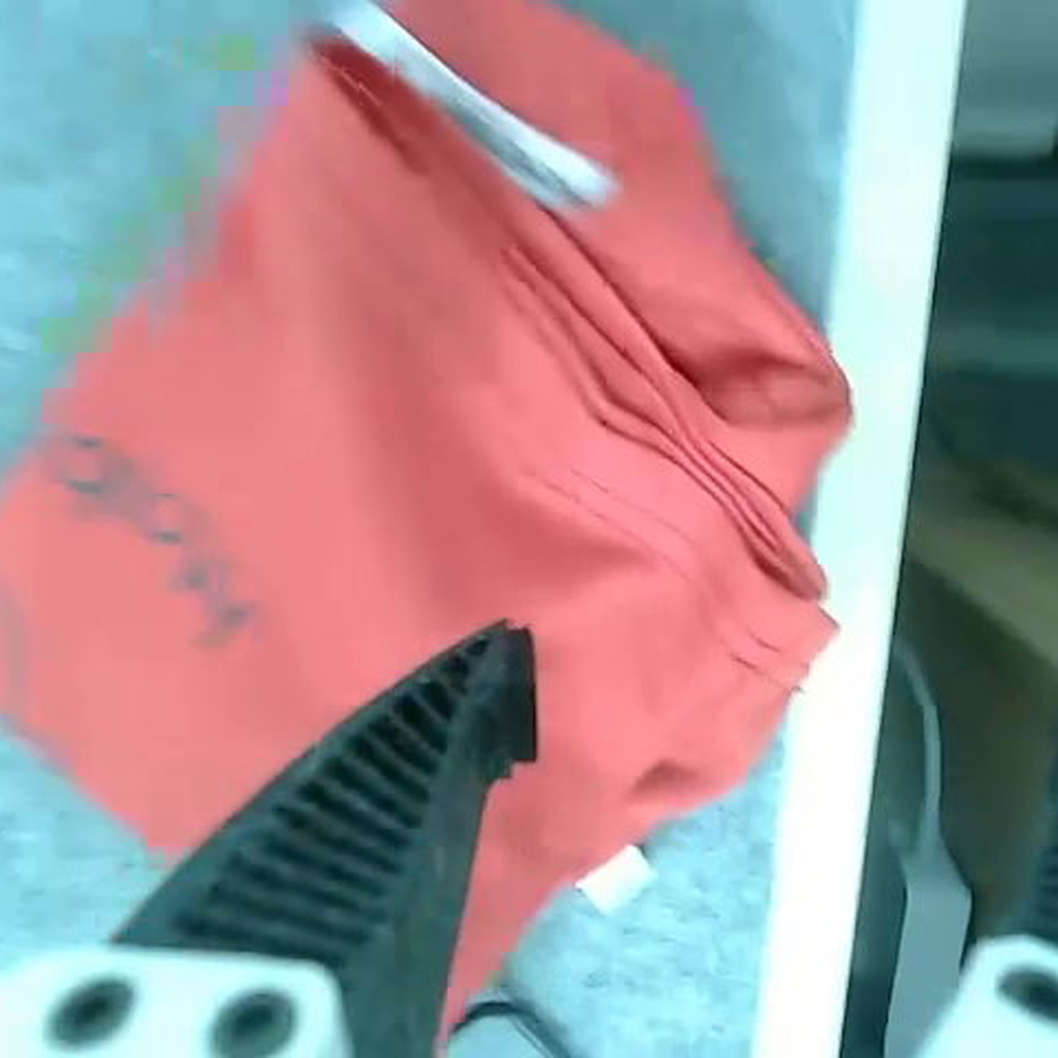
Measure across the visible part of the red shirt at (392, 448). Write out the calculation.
True span ~ 15.4 cm
Opposite edges: (170, 285), (774, 728)
Apparent span = sqrt((774 - 170)**2 + (728 - 285)**2) = 749 px
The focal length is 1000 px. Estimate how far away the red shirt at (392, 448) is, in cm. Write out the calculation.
Distance from the camera = focal length * true span / apparent span = 1000 * 15.4 / 749 = 20.6 cm
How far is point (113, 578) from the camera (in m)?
0.215
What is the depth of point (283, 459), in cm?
20.7
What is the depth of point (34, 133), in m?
0.197
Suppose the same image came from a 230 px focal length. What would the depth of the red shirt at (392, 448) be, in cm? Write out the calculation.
Distance from the camera = focal length * true span / apparent span = 230 * 15.4 / 749 = 4.7 cm
